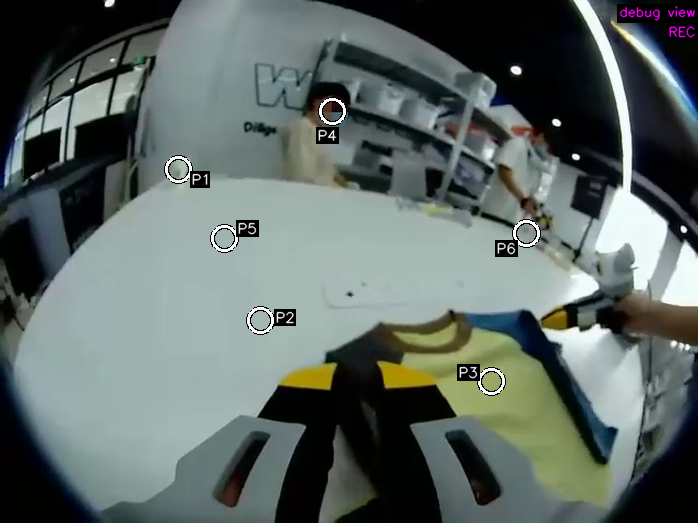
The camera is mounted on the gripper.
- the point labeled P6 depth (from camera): 1395 mm
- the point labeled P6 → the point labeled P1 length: 2012 mm
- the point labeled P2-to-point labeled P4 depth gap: 838 mm
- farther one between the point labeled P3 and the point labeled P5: The point labeled P5
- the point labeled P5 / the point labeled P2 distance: 193 mm
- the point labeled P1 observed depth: 471 mm
